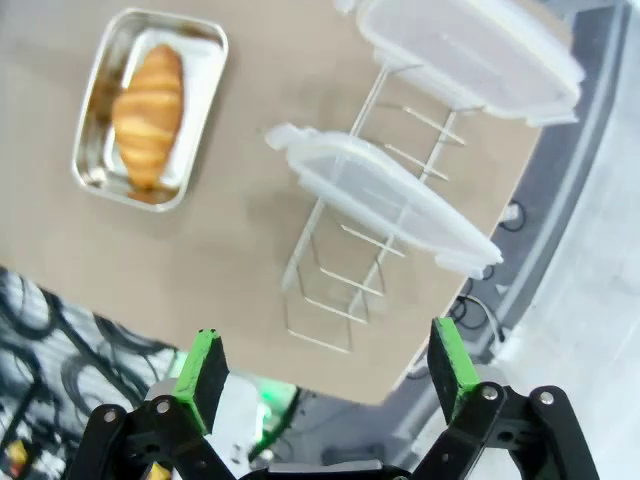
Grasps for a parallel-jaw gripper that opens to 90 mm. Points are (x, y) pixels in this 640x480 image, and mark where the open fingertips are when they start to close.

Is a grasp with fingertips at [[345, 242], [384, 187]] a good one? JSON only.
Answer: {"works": false, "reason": "finger_hits_object"}

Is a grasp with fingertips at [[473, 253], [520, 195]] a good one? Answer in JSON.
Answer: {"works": false, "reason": "off_balance"}

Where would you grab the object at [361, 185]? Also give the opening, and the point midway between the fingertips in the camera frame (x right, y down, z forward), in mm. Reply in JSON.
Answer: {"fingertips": [[420, 252], [473, 189]], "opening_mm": 63, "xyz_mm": [94, -19, 259]}

